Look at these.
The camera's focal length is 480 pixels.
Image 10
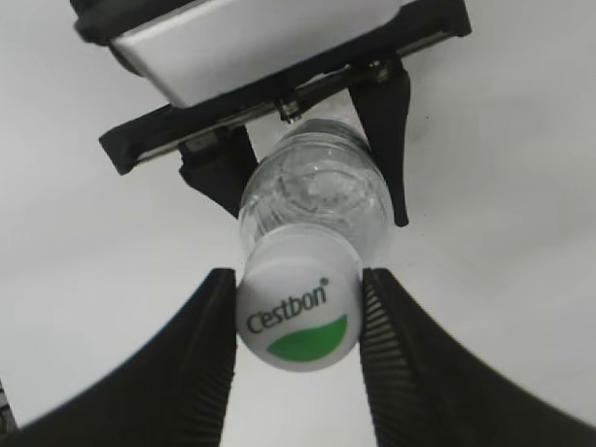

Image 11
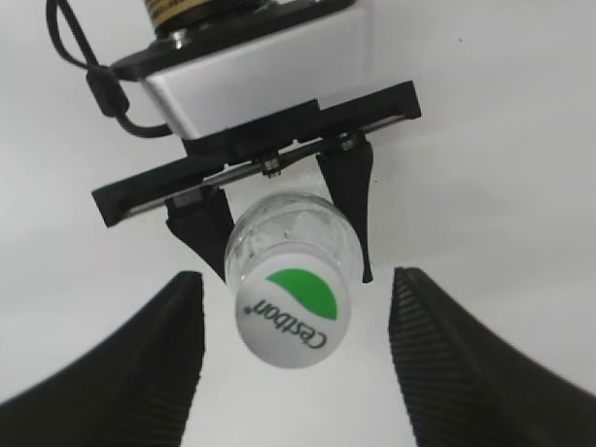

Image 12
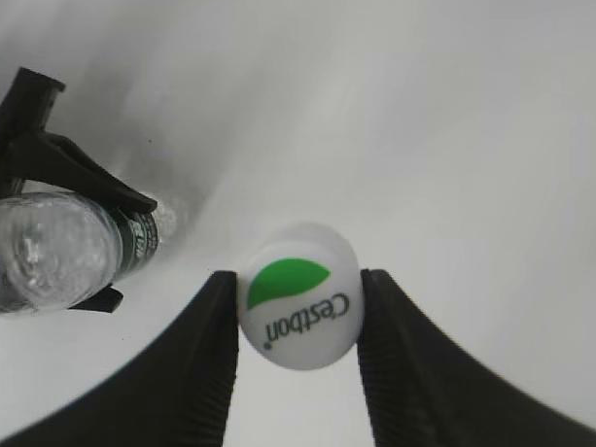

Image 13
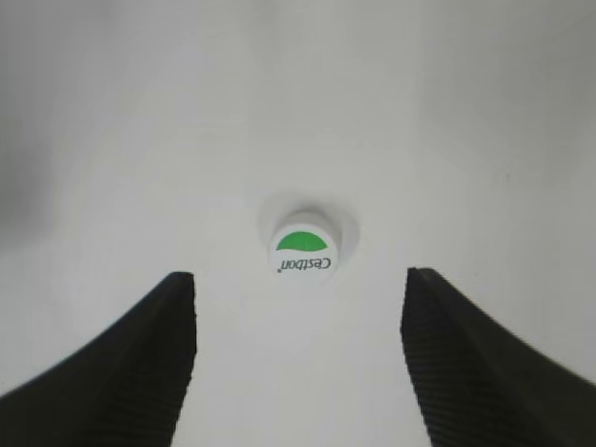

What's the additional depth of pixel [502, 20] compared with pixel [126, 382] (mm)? 85 millimeters, approximately.
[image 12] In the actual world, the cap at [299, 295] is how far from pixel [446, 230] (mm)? Close to 206 millimeters.
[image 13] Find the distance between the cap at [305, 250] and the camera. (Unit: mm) That's 183 millimeters.
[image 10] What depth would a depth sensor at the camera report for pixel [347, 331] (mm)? The camera is 104 millimeters from pixel [347, 331].
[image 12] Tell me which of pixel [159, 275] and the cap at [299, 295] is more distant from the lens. The farther one is pixel [159, 275].
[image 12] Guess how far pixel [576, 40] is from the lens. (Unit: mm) About 288 millimeters.
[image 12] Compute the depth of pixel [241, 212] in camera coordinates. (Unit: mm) The camera is 320 millimeters from pixel [241, 212].
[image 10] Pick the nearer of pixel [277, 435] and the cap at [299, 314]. Going with the cap at [299, 314].
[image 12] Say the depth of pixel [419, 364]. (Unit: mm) About 78 millimeters from the camera.
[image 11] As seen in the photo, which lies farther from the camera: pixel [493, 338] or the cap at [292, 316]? The more distant is the cap at [292, 316].
